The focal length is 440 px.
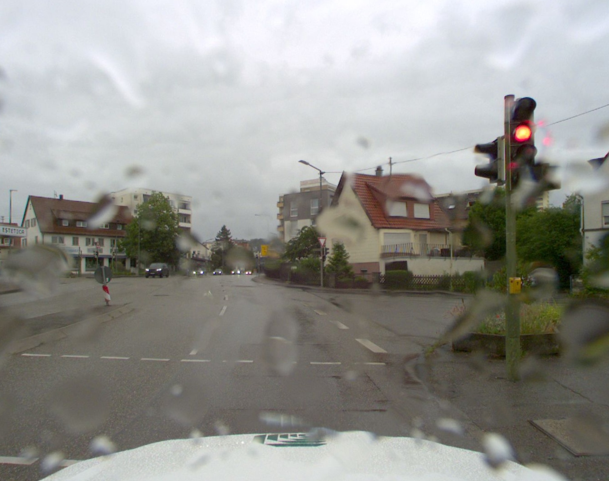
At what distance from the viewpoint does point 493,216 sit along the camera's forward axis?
40.1m

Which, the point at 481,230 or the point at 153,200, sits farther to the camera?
the point at 153,200

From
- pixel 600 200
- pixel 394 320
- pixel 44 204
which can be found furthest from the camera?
pixel 44 204

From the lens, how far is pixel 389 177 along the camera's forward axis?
38538 millimetres

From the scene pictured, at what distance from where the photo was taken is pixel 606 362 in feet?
20.6

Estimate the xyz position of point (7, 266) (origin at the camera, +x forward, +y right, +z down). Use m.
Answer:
(65.09, -45.44, 3.97)

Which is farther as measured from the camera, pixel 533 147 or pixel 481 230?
pixel 481 230

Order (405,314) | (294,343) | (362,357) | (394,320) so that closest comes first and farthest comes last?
(362,357) < (294,343) < (394,320) < (405,314)

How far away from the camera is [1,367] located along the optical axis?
623 cm

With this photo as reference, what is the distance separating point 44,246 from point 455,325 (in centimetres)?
7389

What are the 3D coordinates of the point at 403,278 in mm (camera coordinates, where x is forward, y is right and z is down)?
(29665, 6440, 2556)

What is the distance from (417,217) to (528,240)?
810 centimetres

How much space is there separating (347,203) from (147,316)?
25.8 meters

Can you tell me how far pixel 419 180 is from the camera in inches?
1584

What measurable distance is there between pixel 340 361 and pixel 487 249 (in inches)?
1467

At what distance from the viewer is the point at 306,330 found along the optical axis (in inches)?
411

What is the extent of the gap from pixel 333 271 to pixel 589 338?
2430 cm

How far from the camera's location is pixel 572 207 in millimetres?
29727

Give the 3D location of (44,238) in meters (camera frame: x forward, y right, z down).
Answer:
(67.39, -40.91, -0.26)

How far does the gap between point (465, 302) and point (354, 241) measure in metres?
27.5

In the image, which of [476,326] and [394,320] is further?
[394,320]

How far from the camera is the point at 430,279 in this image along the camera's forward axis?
26.7m

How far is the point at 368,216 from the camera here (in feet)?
111
